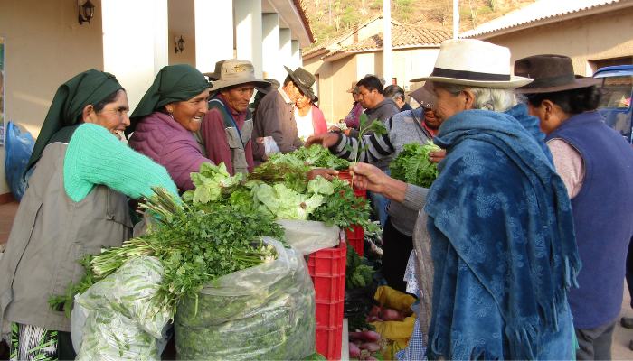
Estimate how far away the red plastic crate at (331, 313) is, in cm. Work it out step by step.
Edges: (315, 313), (343, 313)
Actual span ~ 13.8 cm
Span in pixels = 343 - 315 = 28 px
Focal length ~ 480 px
Distance from the camera = focal length * actual span / span in pixels = 480 * 13.8 / 28 = 236.6 cm
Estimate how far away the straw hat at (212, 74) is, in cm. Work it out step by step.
Edges: (206, 76), (224, 60)
Actual span ~ 26.1 cm
Span in pixels = sqrt((224 - 206)**2 + (76 - 60)**2) = 24 px
Distance from the camera = focal length * actual span / span in pixels = 480 * 26.1 / 24 = 522.0 cm
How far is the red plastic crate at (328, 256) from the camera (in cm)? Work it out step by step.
Edges: (339, 231), (339, 275)
Actual span ~ 21.5 cm
Span in pixels = 275 - 231 = 44 px
Distance from the camera = focal length * actual span / span in pixels = 480 * 21.5 / 44 = 234.5 cm
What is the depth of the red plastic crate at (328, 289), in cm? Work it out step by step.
Edges: (314, 288), (345, 288)
Actual span ~ 15.2 cm
Span in pixels = 345 - 314 = 31 px
Distance from the camera = focal length * actual span / span in pixels = 480 * 15.2 / 31 = 235.4 cm
